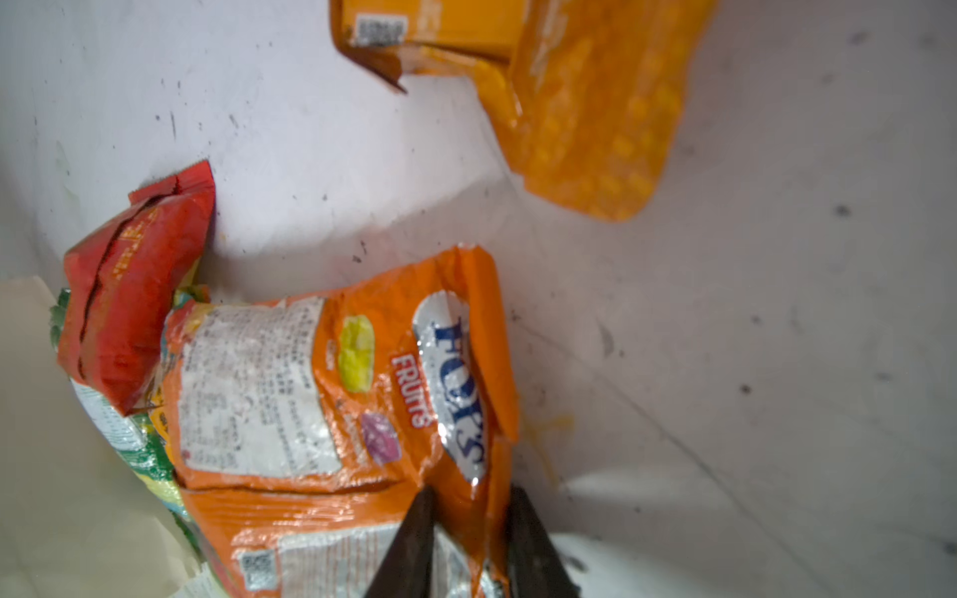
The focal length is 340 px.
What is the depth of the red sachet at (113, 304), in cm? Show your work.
Real span ≈ 8.5 cm
Edge pixels: (83, 384), (162, 180)
Span in pixels = √((162 − 83)² + (384 − 180)²) = 219 px
Depth = focal length × real span ÷ span in pixels = 340 × 8.5 ÷ 219 = 13.2 cm
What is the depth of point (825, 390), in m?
0.06
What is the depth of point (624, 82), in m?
0.04
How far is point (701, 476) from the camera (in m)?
0.07
